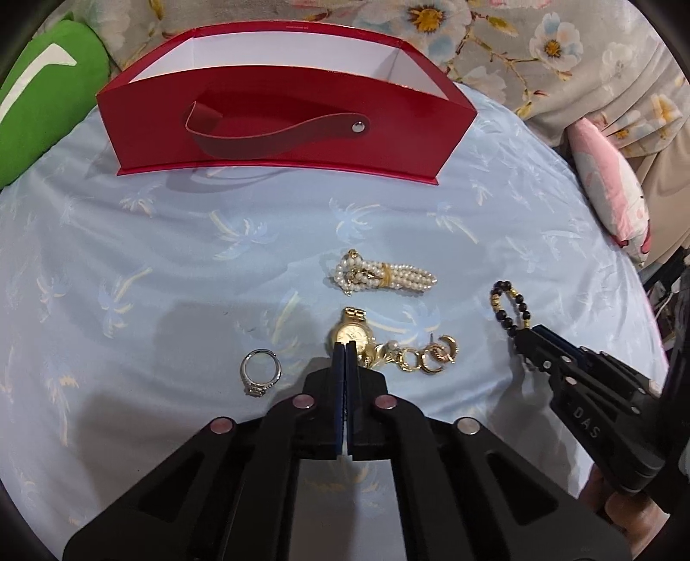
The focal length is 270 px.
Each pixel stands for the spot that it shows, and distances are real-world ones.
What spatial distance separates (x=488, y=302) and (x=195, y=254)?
0.212 m

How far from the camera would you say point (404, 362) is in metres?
0.144

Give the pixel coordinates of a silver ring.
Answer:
(261,373)

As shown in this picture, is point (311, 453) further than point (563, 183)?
No

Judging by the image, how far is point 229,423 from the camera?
63 millimetres

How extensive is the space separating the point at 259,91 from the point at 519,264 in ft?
0.885

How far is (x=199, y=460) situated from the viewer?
1.94 inches

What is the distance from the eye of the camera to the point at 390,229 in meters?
0.197

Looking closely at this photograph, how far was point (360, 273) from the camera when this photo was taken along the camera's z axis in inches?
6.21

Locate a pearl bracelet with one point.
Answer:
[383,276]

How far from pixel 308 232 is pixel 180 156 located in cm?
14.2

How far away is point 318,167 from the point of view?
0.219 meters

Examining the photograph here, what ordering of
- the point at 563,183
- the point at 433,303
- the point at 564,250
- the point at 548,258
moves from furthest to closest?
1. the point at 563,183
2. the point at 564,250
3. the point at 548,258
4. the point at 433,303

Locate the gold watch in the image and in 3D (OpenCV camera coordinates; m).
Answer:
(352, 330), at (0.004, 0.027, 0.142)

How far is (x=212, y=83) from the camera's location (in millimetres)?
131

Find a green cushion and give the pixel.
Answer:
[39, 108]

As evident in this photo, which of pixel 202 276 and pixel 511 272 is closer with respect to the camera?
pixel 202 276

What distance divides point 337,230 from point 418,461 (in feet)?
0.516

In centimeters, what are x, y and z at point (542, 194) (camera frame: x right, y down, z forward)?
(33.2, -14.4, 33.8)

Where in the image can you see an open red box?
(280, 129)

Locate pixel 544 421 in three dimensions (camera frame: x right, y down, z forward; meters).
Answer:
(0.152, 0.108, 0.138)

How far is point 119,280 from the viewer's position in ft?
0.416
